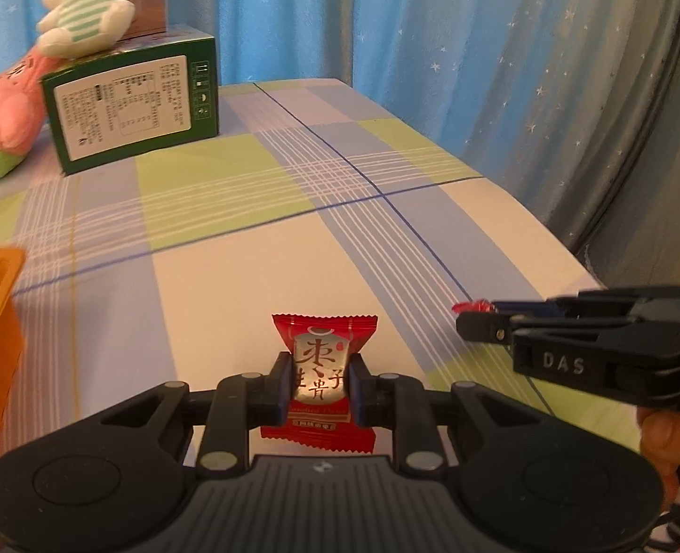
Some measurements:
Prompt: Taking depth into account, what's the distance between point (x=429, y=174) and the red date packet at (x=320, y=378)?
(A) 104.3 cm
(B) 69.9 cm
(C) 31.4 cm
(D) 46.9 cm
Response: (C)

Prompt: What's the depth to the red date packet at (x=320, y=378)?
(A) 14.1 cm
(B) 21.8 cm
Response: (A)

Prompt: Distance of point (x=429, y=174) from the lens?
(A) 23.7 cm
(B) 103.2 cm
(C) 38.7 cm
(D) 63.2 cm
Response: (C)

Prompt: Estimate how far from the lens point (x=377, y=360) is.
(A) 8.7 cm
(B) 13.8 cm
(C) 22.0 cm
Response: (C)

